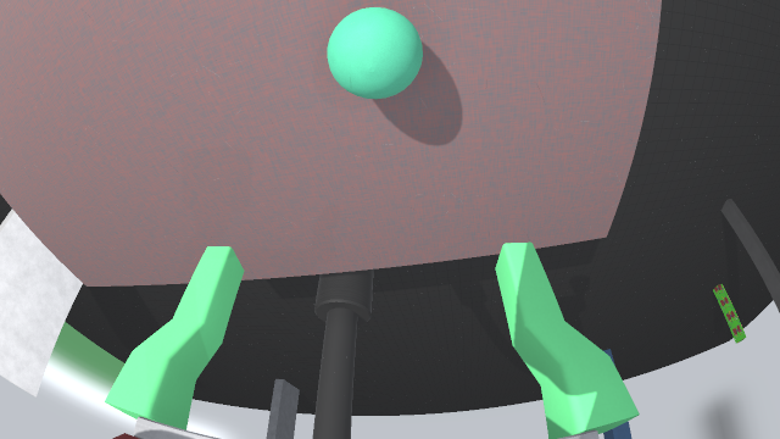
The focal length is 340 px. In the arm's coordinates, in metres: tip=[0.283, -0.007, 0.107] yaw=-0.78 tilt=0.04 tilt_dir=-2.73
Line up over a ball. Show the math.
Ball: at (374, 53)
Going straight down, the gripper lands at: (380, 77)
Error right in the image ~ -0.003 m
Error up in the image ~ 0.017 m
Image right, in the arm's axes = (cos(yaw), sin(yaw)) = (cos(-0.78), sin(-0.78)) = (0.711, -0.703)
Image up, in the arm's axes = (-sin(yaw), cos(yaw)) = (0.703, 0.711)
Move = error right * image right + error up * image up = -0.003 * (0.711, -0.703) + 0.017 * (0.703, 0.711) = (0.010, 0.014) m
New position = tip + move = (0.283, -0.007) + (0.010, 0.014) = (0.293, 0.007) m
Length of the move = sqrt(0.010**2 + 0.014**2) = 0.017 m
Lined up to begin with (within 0.02 m)? 0.017 < 0.02, so yes
